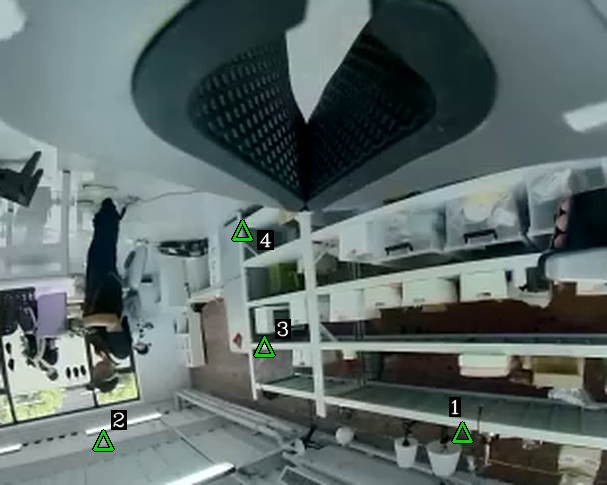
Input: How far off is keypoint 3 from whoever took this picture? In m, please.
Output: 2.76 m.
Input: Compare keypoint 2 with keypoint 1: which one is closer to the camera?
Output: Keypoint 1.
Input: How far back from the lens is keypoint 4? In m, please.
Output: 3.20 m.
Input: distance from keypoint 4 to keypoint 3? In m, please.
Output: 1.24 m.
